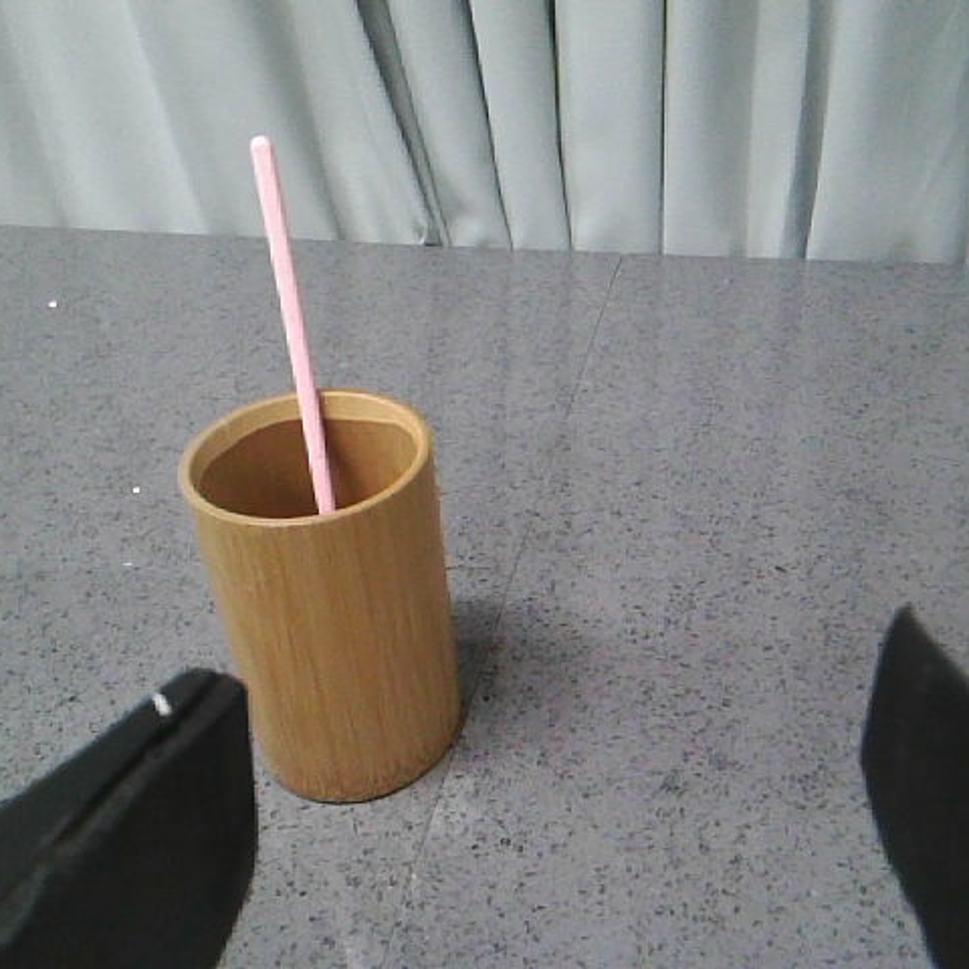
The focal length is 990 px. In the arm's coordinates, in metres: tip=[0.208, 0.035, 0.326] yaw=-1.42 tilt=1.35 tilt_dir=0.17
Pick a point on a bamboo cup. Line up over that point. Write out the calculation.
Bamboo cup: pixel (330, 600)
Where the gripper would land: below the picture
Offset right in the picture: about -0.077 m
Offset up in the picture: about 0.158 m
Picture right, in the arm's axes = (cos(yaw), sin(yaw)) = (cos(-1.42), sin(-1.42)) = (0.150, -0.989)
Picture up, in the arm's axes = (-sin(yaw), cos(yaw)) = (0.989, 0.150)
Move = offset right * picture right + offset up * picture up = -0.077 * (0.150, -0.989) + 0.158 * (0.989, 0.150) = (0.145, 0.100) m
Target = tip + move = (0.208, 0.035) + (0.145, 0.100) = (0.353, 0.135) m
Length of the move = sqrt(0.145^2 + 0.100^2) = 0.176 m
Lined up before the move (within 0.02 m)? 0.176 >= 0.02, so no
